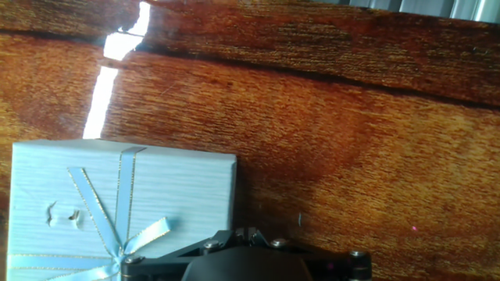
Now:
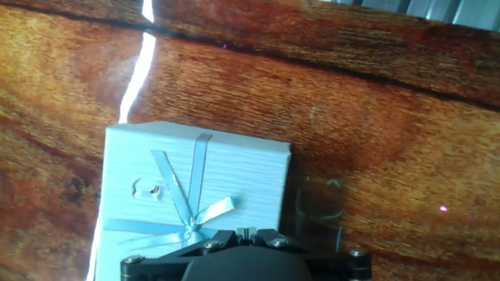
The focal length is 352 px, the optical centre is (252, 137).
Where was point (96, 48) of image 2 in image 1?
[19, 62]
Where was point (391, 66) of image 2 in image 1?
[337, 63]
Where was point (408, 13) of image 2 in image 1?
[351, 4]
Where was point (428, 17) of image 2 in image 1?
[372, 7]
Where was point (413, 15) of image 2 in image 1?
[356, 5]
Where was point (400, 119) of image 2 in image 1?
[351, 120]
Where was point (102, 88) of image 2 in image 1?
[27, 107]
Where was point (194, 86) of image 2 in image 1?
[126, 97]
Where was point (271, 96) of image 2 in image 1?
[211, 103]
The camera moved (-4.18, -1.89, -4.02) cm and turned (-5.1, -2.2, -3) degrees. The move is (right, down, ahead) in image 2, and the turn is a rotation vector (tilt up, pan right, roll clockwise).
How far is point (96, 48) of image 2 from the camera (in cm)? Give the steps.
Match in image 1: (19, 62)
Lens distortion: small
Without the rotation = (19, 62) rotated by (5.1, 2.2, 3) degrees = (38, 19)
Shift in x = 38 - 96 = -58 px
Pixels from centre = 38 - 252 = -214 px
Depth = (focal length · move right - pixels from centre · move ahead) / shift = (352 · (-4.18) - (-214) · (-4.02)) / (-58) = (-1471.36 - 860.28) / (-58) = -2331.64 / (-58) = 40.2 cm
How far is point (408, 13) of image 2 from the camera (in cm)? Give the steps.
Match in image 1: (351, 4)
Lens distortion: small
Without the rotation = (351, 4) rotated by (5.1, 2.2, 3) degrees = (378, -29)
Shift in y = -29 - 13 = -42 px
Pixels from centre = -29 - 137 = -166 px
Depth = (focal length · move down - pixels from centre · move ahead) / shift = (352 · (-1.89) - (-166) · (-4.02)) / (-42) = (-665.28 - 667.32) / (-42) = -1332.6 / (-42) = 31.7 cm
